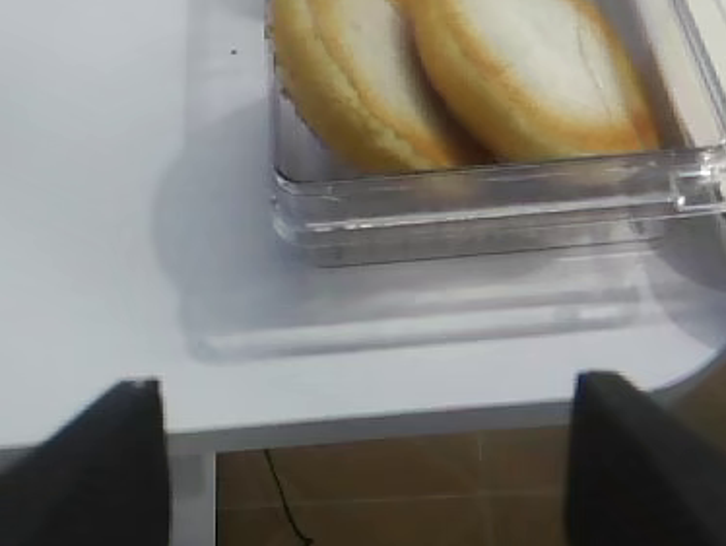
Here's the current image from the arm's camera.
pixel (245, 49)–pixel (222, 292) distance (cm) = 11.1
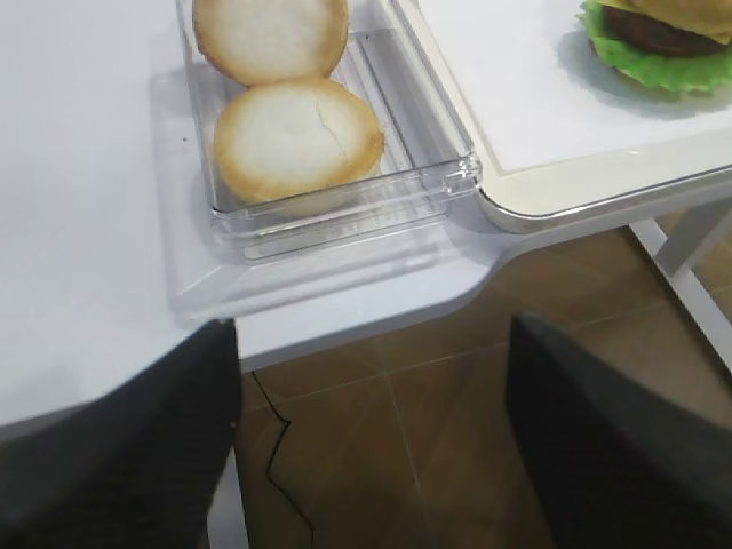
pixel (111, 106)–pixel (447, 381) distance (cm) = 90.2
